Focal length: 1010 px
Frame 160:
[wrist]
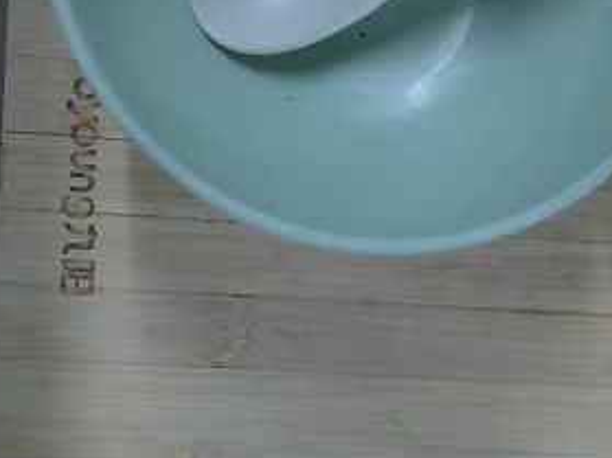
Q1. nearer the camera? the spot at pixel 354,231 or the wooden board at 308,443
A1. the spot at pixel 354,231

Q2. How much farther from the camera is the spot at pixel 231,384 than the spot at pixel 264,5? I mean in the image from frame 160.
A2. approximately 7.1 centimeters

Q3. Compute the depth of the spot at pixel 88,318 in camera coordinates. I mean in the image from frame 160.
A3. approximately 30.6 centimeters

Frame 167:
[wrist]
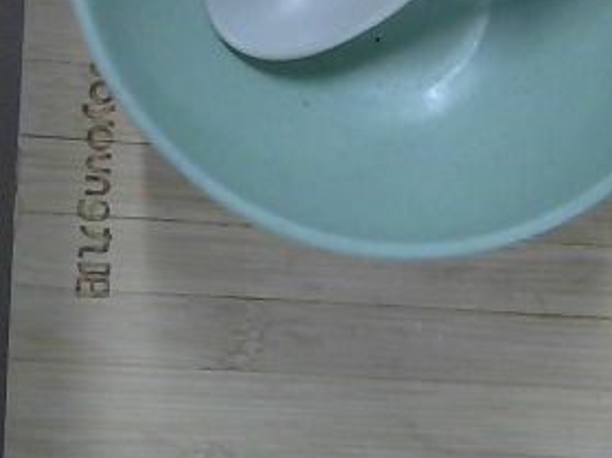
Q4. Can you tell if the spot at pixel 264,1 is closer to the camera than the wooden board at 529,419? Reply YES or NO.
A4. YES

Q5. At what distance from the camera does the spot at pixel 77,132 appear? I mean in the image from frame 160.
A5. approximately 30.1 centimeters

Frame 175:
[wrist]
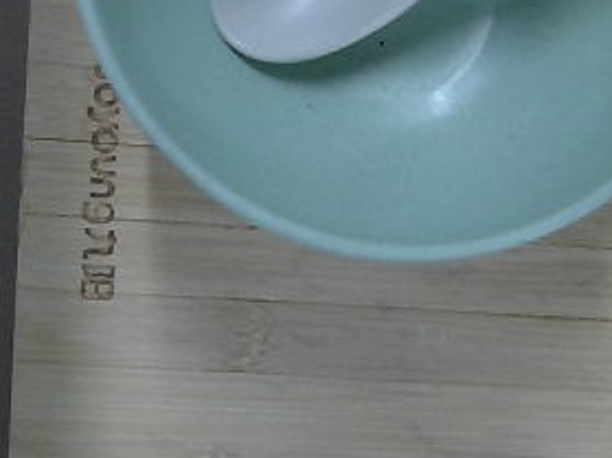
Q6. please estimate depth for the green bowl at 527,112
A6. approximately 23.9 centimeters

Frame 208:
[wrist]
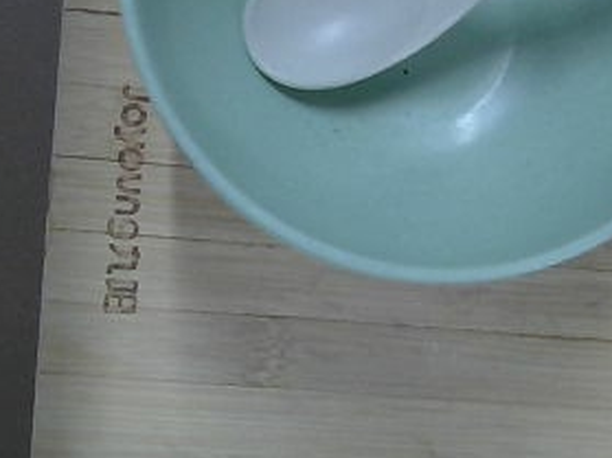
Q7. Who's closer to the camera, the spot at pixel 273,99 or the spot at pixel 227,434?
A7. the spot at pixel 273,99

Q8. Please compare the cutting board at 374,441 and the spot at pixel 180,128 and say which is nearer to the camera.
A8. the spot at pixel 180,128

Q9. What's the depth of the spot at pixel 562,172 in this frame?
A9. approximately 23.8 centimeters

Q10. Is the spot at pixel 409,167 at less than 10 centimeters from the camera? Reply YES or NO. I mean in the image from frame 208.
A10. NO

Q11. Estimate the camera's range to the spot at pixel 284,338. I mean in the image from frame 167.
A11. approximately 30.9 centimeters

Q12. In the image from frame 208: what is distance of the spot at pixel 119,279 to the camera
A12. approximately 31.6 centimeters

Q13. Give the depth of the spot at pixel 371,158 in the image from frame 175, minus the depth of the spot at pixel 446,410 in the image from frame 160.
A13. -7.0 centimeters

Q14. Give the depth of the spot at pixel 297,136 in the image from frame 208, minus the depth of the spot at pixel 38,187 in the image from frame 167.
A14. -5.5 centimeters

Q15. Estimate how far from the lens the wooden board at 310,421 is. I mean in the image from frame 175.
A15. approximately 31.2 centimeters

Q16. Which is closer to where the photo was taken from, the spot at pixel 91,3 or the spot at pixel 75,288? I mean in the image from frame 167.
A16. the spot at pixel 91,3

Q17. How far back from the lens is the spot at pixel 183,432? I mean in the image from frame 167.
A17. approximately 31.1 centimeters

